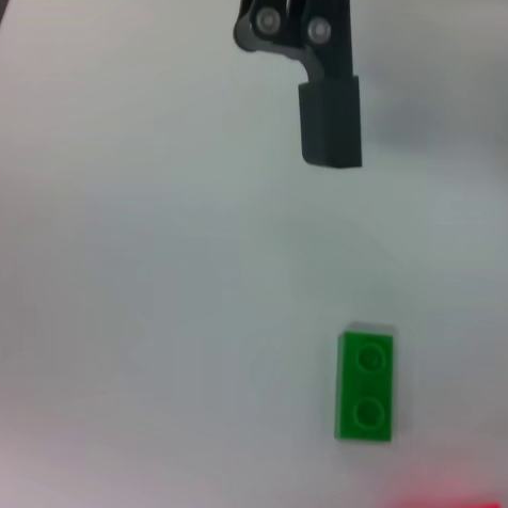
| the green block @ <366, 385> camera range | 19.2cm |
